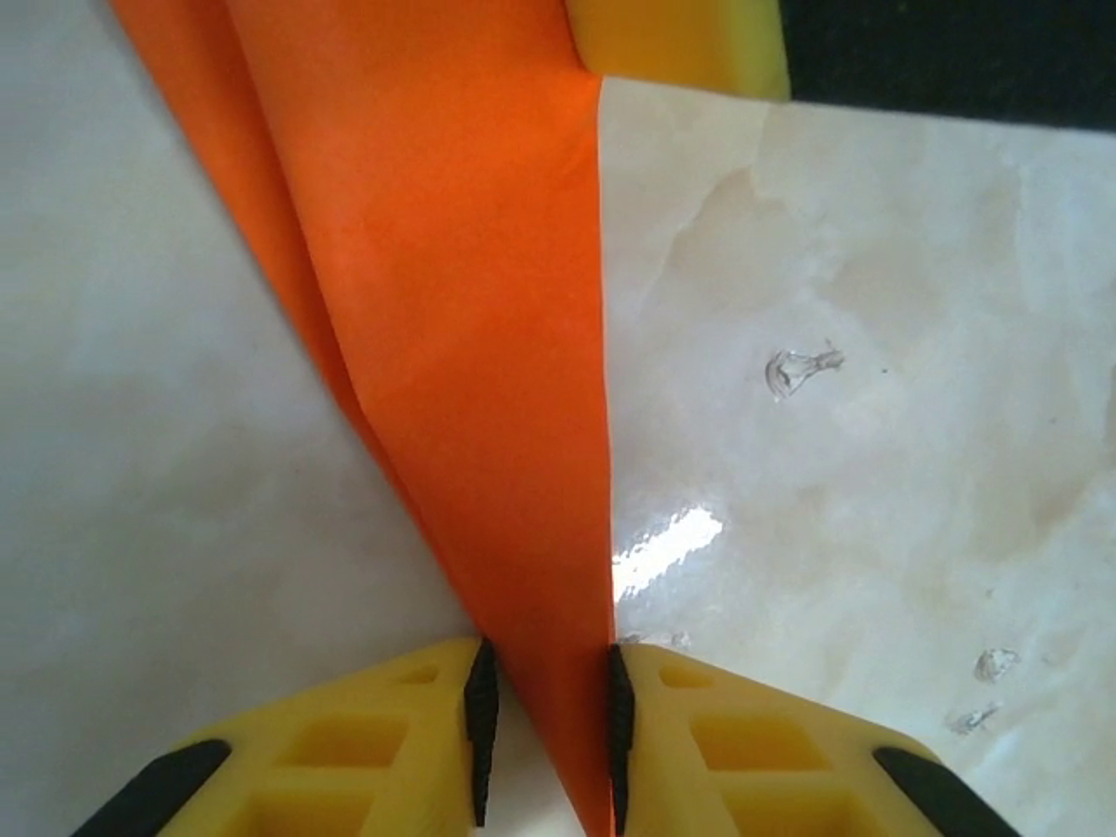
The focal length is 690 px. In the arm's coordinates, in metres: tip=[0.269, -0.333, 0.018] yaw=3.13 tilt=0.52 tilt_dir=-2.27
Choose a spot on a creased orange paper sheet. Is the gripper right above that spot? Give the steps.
Creased orange paper sheet: at (396, 149)
Spot straight below the gripper: (549, 671)
Gap right in the image ~ -0.021 m
Gap up in the image ~ 0.068 m
Image right, in the arm's axes = (cos(yaw), sin(yaw)) = (cos(3.13), sin(3.13)) = (-1.000, 0.012)
Image up, in the arm's axes = (-sin(yaw), cos(yaw)) = (-0.012, -1.000)
Move = gap right * image right + gap up * image up = -0.021 * (-1.000, 0.012) + 0.068 * (-0.012, -1.000) = (0.020, -0.068) m
Target = tip + move = (0.269, -0.333) + (0.020, -0.068) = (0.289, -0.401) m
Distance to move = sqrt(0.020**2 + (-0.068)**2) = 0.071 m
Lined up (within 0.02 m)? 0.071 >= 0.02, so no
